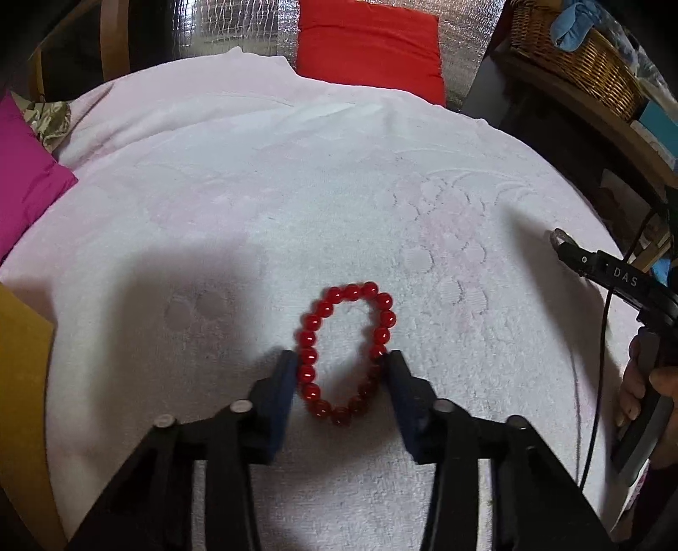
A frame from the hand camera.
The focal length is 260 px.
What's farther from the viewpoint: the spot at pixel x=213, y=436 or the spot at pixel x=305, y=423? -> the spot at pixel x=305, y=423
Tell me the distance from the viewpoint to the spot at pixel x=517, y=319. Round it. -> 14 centimeters
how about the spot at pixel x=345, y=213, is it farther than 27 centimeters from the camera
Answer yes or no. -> no
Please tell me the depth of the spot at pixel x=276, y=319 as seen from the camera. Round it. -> 12 centimeters
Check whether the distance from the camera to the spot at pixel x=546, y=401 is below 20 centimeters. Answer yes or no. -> yes
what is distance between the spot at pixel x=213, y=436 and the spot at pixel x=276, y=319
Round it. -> 7 centimeters
